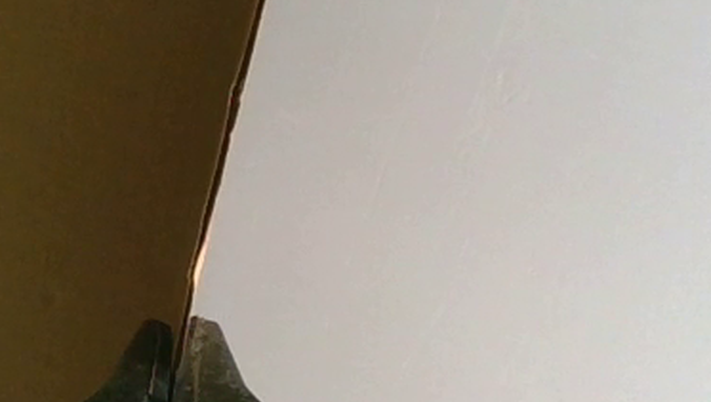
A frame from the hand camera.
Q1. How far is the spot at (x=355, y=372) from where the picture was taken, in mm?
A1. Looks like 651 mm.

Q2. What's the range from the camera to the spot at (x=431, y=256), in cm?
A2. Roughly 60.1 cm.

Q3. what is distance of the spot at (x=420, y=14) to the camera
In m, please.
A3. Its depth is about 0.527 m.

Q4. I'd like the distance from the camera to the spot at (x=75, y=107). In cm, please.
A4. I'd say 14.8 cm.

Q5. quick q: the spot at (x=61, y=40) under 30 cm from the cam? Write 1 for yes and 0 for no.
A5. 1

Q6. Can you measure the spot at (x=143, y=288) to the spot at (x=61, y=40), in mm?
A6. approx 49 mm

